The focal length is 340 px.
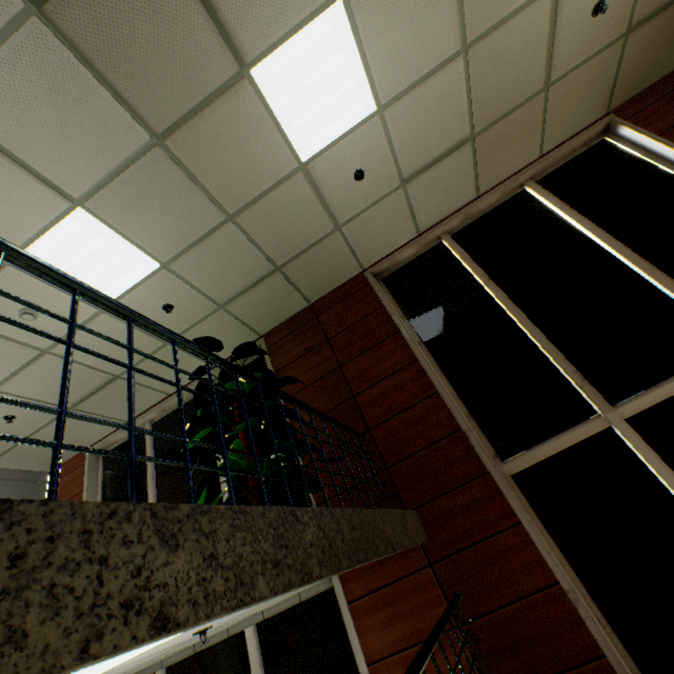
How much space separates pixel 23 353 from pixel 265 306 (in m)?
3.08

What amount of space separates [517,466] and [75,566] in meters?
3.88

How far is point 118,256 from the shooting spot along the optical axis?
376 cm

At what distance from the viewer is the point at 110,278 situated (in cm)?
392

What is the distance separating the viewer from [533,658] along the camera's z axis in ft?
9.25

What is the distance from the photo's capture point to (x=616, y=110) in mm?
4715

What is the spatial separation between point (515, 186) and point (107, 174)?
518cm

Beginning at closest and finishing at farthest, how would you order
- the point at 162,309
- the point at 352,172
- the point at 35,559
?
1. the point at 35,559
2. the point at 352,172
3. the point at 162,309

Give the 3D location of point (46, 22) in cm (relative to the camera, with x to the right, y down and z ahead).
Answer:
(-202, -219, 235)

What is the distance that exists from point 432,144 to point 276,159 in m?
1.94

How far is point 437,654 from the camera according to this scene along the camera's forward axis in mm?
3074

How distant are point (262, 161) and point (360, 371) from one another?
9.13 ft

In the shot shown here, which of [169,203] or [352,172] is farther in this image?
[352,172]

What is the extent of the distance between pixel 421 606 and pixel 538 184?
5535mm

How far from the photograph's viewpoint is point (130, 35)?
8.28 ft

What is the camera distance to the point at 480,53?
3.52m

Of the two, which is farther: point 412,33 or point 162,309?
point 162,309

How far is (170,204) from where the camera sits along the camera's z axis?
11.6ft

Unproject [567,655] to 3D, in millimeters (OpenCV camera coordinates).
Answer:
(1876, 2598, 2748)

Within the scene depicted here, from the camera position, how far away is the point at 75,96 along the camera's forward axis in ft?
8.75

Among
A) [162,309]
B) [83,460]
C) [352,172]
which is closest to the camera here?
[352,172]

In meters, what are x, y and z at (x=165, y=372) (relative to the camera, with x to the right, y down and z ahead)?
(-2.78, 0.57, 5.48)

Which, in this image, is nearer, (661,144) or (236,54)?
(236,54)
